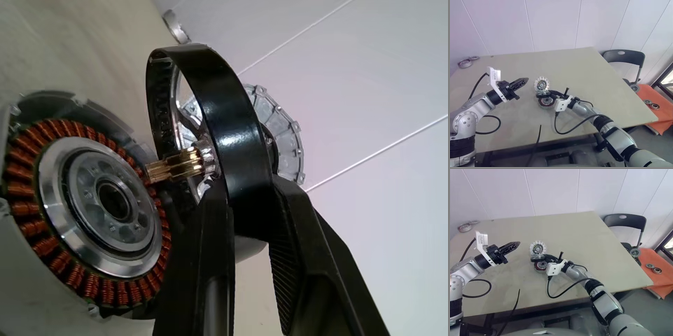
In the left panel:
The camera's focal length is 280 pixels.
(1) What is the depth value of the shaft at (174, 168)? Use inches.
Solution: Roughly 5.2 inches
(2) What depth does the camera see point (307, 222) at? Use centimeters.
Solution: Roughly 6.5 centimeters
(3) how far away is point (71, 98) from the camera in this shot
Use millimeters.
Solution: Roughly 125 millimeters
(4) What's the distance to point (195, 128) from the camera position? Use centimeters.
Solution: Roughly 16.5 centimeters
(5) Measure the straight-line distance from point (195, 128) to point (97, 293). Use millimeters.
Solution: Roughly 101 millimeters
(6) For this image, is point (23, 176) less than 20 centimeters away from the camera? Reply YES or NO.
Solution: YES
